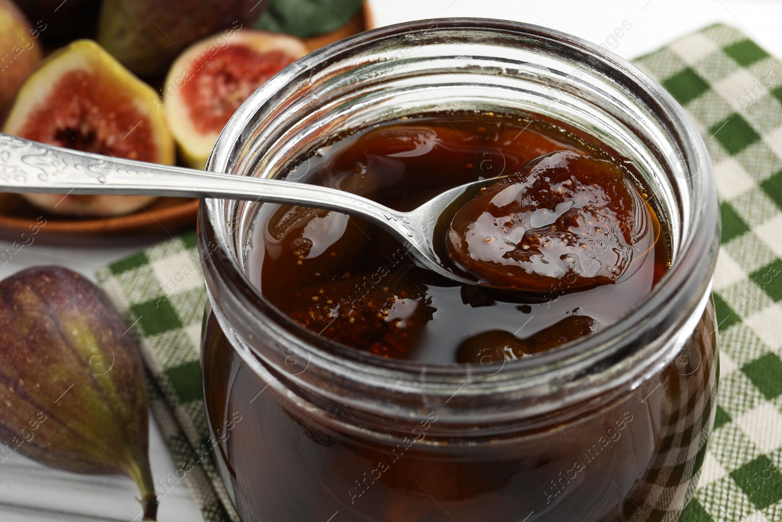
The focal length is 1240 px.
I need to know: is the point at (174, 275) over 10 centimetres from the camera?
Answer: Yep.
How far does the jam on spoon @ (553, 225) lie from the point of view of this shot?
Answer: 20.8 centimetres.
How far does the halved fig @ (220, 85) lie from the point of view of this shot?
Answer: 37.4 centimetres.
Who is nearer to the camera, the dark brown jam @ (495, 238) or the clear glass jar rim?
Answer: The clear glass jar rim.
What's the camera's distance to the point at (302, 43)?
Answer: 38.0 centimetres.
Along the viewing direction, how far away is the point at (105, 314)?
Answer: 27.5 centimetres.
